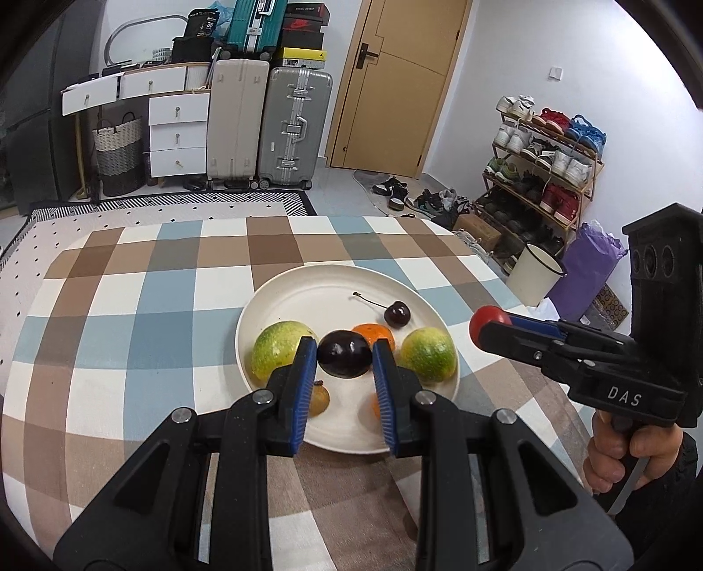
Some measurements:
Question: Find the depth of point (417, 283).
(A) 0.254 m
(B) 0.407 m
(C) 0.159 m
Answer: B

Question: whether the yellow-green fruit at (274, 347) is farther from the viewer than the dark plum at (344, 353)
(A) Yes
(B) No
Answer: A

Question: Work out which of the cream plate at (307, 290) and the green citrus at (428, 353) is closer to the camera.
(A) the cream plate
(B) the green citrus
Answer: B

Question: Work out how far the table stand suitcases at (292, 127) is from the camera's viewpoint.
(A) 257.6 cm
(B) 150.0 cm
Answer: B

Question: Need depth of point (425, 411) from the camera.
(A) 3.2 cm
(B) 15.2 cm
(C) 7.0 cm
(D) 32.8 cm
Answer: C

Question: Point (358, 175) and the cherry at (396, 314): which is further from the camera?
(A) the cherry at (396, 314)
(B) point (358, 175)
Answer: B

